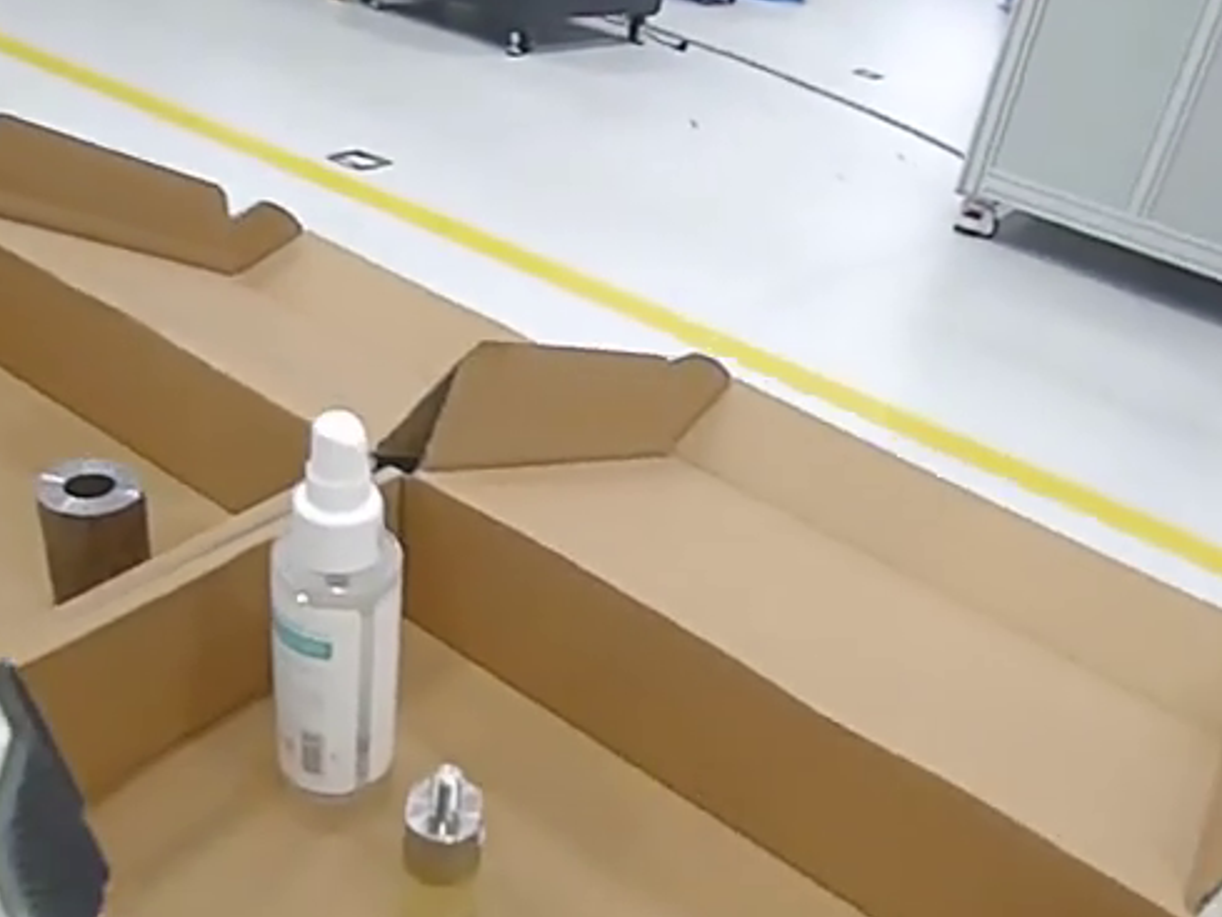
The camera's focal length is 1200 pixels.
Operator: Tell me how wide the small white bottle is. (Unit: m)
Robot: about 0.038 m
